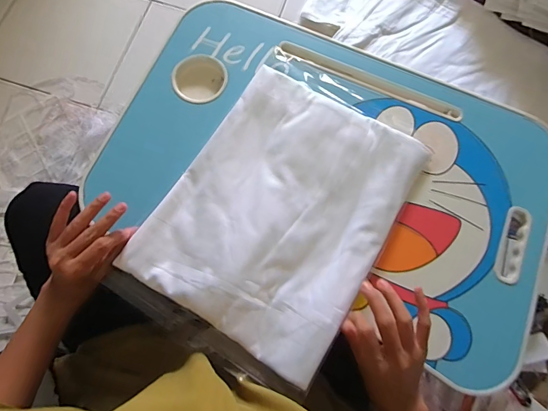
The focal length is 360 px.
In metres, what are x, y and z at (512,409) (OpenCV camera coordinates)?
(0.395, 0.339, 0.601)

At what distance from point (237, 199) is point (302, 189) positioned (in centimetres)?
8.3

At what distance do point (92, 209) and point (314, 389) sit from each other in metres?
0.378

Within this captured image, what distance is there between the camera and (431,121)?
521mm

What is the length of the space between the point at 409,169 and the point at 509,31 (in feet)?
2.021

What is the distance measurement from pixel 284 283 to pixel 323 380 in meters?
0.194

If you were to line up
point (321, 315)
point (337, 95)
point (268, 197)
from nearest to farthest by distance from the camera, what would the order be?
point (321, 315) → point (268, 197) → point (337, 95)

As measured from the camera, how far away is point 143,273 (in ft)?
1.394

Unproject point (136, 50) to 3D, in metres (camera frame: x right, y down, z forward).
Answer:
(-0.315, -0.355, 0.839)

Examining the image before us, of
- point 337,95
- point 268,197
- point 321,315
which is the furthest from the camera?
point 337,95

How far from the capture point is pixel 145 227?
0.437 metres

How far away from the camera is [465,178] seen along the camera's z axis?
1.631 feet

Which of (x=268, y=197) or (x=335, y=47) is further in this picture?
(x=335, y=47)

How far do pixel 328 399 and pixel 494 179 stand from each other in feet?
1.248

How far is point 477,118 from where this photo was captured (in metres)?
0.521

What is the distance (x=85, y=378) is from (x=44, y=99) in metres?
0.611

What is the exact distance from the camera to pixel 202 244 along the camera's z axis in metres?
0.439

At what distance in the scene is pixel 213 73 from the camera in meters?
0.541

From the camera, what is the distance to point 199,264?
0.430 meters

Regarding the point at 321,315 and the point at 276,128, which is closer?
the point at 321,315

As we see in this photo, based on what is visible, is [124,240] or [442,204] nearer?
[124,240]

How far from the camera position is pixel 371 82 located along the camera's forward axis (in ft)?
1.787

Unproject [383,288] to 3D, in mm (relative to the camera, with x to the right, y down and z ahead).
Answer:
(119, 90, 394)
